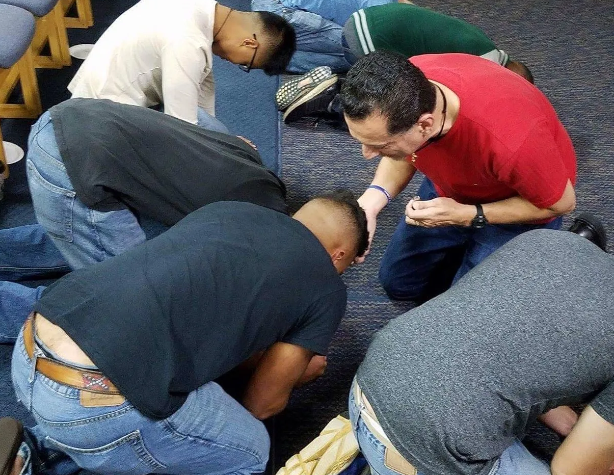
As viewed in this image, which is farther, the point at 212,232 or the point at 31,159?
the point at 31,159

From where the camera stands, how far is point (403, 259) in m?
2.03

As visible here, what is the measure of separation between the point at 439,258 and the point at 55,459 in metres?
1.15

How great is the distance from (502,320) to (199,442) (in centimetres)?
59

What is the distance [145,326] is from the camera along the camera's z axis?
1156 mm

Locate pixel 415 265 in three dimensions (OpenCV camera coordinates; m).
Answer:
(0.32, 0.08, 2.03)

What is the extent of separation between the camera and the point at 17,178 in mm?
2479

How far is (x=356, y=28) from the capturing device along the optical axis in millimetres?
2648

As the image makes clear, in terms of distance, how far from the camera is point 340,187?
8.53 ft

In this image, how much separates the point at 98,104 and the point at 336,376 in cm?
90

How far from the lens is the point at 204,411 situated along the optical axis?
1.26 m

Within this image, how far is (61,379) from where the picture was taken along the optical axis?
117 centimetres

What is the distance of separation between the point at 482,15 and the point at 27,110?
8.68ft

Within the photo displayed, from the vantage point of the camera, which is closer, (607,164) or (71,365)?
(71,365)

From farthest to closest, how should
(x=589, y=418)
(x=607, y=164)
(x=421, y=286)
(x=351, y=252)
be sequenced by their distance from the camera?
(x=607, y=164) > (x=421, y=286) > (x=351, y=252) > (x=589, y=418)

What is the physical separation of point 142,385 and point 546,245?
0.72 m

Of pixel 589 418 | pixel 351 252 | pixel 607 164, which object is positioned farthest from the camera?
pixel 607 164

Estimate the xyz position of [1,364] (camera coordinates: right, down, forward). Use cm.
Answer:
(-78, 32, 179)

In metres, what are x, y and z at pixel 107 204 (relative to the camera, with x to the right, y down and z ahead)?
(-0.47, -0.08, 1.64)

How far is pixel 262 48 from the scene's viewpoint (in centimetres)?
229

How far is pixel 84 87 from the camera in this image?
6.99 ft

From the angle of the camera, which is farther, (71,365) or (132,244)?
(132,244)

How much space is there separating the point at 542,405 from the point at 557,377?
78mm
